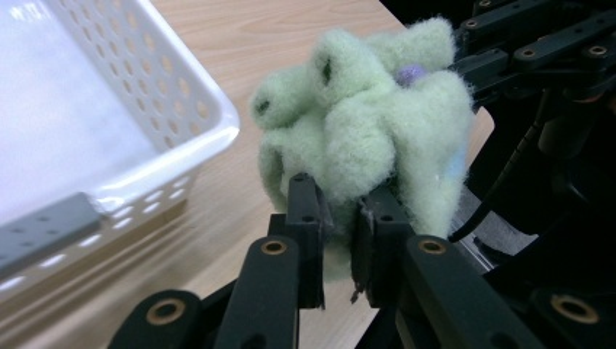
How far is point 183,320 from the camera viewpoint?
2.12 inches

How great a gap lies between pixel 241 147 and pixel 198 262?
89 millimetres

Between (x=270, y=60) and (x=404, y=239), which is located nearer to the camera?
(x=404, y=239)

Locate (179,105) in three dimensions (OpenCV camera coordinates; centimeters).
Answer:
(-6.5, -3.5, 15.8)

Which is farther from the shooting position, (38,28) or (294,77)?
(38,28)

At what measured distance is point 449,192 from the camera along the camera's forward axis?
0.332 ft

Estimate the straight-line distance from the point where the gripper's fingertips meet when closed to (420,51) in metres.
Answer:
0.07

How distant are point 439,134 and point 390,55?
4.8 centimetres

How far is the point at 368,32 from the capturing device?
409mm

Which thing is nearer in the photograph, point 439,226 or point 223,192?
point 439,226

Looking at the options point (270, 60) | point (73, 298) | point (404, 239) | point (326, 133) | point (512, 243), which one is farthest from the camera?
point (512, 243)

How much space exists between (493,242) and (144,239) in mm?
1674

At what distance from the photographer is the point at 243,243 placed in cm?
19.9

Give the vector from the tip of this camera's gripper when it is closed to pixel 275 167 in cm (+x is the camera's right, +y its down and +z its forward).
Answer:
(-2.2, -1.0, 0.7)

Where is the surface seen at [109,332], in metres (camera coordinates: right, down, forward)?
(-0.094, 0.075, 0.148)

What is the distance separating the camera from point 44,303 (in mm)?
143

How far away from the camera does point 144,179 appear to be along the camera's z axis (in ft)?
0.35

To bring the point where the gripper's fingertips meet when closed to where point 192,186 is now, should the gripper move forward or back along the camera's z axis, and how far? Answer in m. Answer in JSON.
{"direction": "forward", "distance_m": 0.070}

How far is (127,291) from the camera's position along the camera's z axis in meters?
0.16

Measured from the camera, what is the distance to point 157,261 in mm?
172

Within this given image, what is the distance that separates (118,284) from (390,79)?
161 mm

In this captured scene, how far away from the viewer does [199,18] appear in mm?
281

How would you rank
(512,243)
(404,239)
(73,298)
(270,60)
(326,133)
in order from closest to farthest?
1. (404,239)
2. (326,133)
3. (73,298)
4. (270,60)
5. (512,243)

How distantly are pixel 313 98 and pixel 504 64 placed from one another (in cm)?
9.2

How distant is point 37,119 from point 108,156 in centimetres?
4.2

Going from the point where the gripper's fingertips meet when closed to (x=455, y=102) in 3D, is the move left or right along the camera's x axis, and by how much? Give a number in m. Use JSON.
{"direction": "right", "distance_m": 0.034}

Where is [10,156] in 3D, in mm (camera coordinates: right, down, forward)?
(-156, -10, 165)
